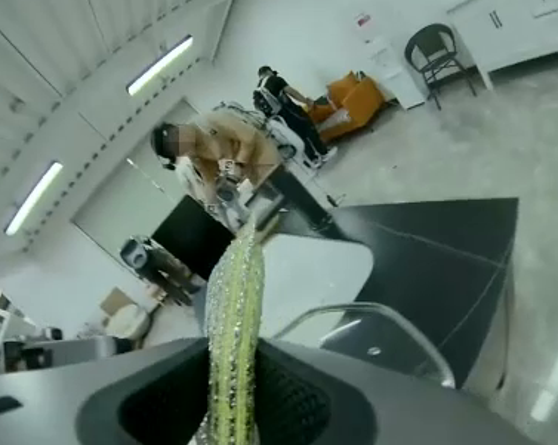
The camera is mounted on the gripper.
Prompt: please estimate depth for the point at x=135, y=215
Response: 400 cm

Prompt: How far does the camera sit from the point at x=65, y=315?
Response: 313 cm

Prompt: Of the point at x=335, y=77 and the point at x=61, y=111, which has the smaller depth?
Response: the point at x=61, y=111

